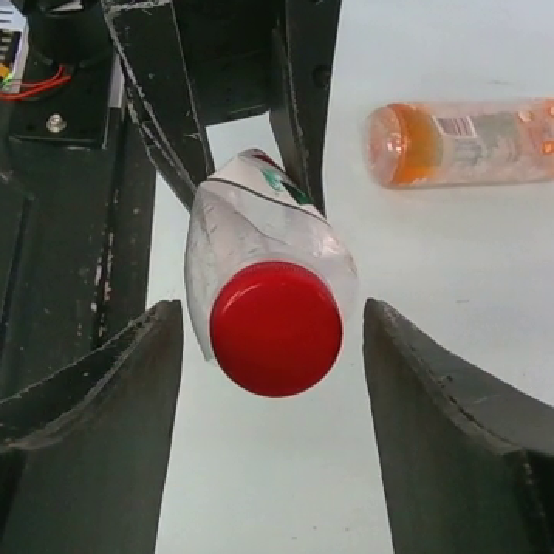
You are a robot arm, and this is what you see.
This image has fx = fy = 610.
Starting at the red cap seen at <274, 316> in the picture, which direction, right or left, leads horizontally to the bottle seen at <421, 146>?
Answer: right
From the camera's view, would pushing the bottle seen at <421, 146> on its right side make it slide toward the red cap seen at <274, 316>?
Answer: yes
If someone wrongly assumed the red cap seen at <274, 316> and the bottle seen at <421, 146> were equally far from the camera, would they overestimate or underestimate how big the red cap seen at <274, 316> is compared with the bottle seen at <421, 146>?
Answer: overestimate
